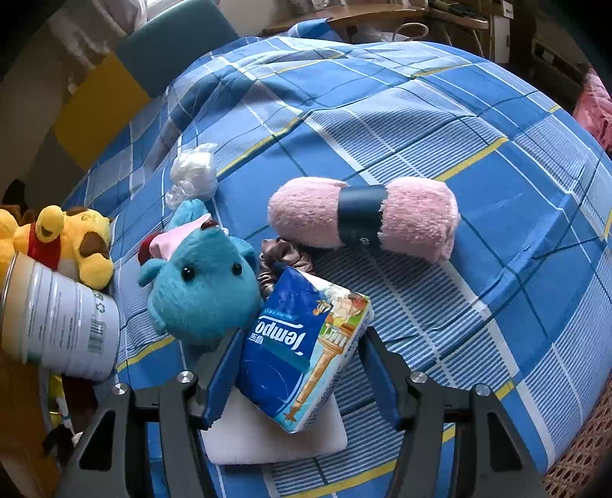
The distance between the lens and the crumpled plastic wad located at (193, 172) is 211mm.
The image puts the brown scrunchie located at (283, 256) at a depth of 151mm.
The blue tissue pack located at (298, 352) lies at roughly 100mm from the camera.
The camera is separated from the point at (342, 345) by 97mm.
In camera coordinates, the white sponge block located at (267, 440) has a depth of 109mm.
